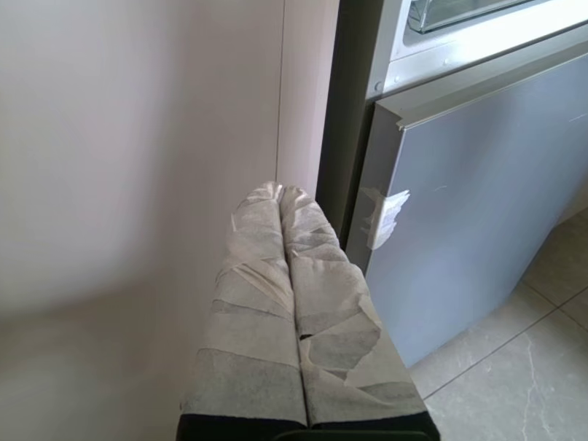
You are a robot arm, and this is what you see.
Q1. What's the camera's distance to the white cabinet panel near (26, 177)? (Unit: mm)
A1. 379mm

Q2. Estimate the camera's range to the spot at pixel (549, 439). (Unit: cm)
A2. 111.4cm

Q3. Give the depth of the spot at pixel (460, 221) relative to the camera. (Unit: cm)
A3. 77.3cm

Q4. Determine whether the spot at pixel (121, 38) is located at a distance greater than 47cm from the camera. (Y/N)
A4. N

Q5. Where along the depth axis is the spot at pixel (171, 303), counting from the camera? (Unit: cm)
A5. 59.9cm

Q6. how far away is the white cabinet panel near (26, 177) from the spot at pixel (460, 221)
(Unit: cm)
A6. 61.7cm

